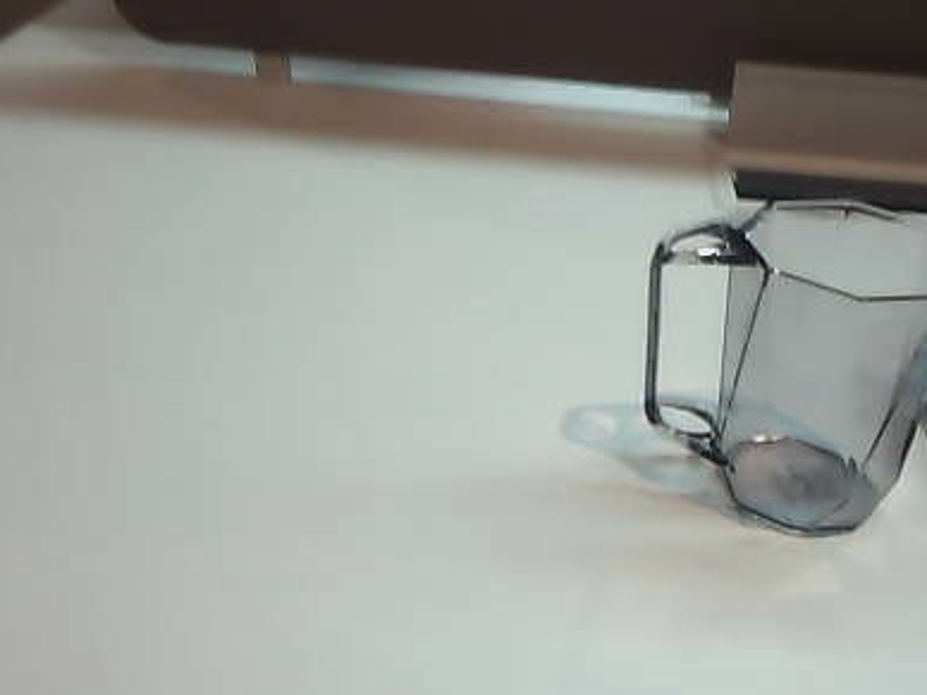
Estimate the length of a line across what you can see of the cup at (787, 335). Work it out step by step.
True size ≈ 11.6 cm
Endpoints: (730, 498), (835, 201)
Size in pixels = √((835 - 730)² + (498 - 201)²) = 315 px
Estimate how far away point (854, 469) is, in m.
0.38
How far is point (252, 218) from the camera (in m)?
0.59
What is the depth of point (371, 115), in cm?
73.8
